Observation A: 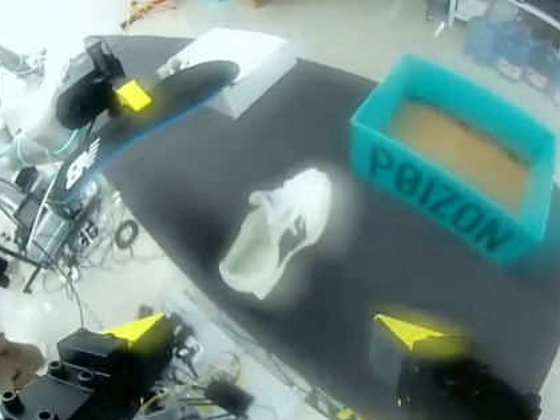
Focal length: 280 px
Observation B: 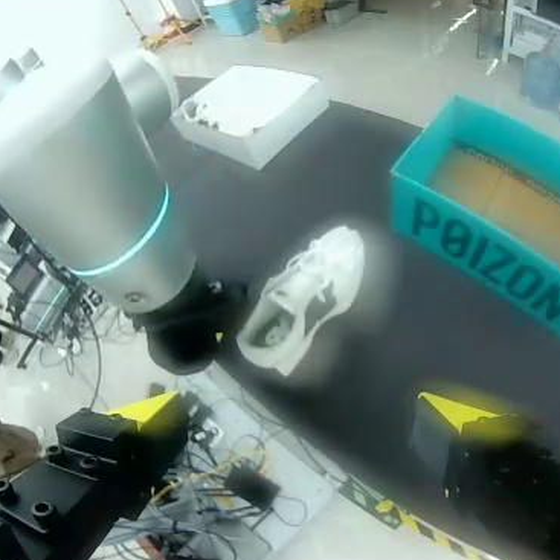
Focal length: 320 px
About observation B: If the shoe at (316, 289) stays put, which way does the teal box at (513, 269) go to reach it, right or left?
left
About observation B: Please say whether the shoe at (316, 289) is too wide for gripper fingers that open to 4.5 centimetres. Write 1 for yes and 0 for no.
1
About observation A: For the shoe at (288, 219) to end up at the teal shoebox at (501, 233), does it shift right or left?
right
